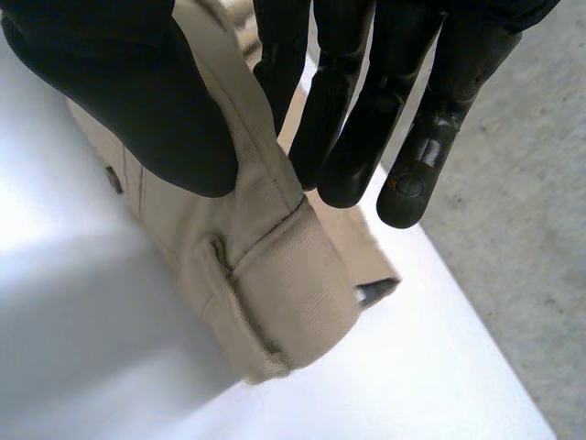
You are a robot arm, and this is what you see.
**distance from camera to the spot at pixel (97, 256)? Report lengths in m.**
0.218 m

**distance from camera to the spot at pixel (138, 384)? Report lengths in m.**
0.196 m

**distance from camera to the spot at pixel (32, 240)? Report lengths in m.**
0.201 m

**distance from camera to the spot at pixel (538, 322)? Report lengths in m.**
0.563 m

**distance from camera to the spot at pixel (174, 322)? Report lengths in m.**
0.227 m

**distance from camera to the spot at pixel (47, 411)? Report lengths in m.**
0.165 m

